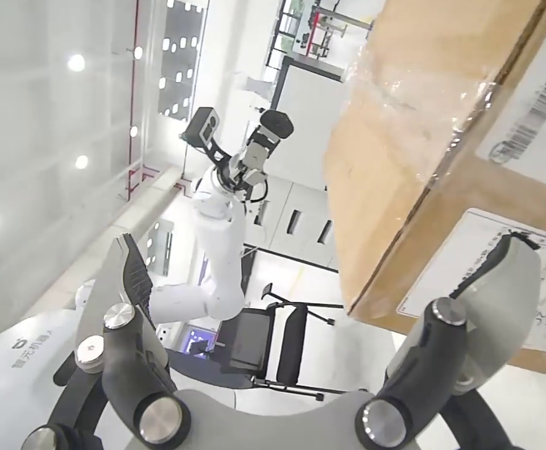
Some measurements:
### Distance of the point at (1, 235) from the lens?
12.5 feet

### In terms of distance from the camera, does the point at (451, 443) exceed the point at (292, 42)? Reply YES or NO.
NO

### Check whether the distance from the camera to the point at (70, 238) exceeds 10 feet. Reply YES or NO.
YES

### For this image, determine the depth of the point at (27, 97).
11.3 feet

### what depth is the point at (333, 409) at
0.2 feet

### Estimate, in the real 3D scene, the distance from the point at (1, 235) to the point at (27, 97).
5.8 feet

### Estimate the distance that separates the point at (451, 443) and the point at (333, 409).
1.0 feet

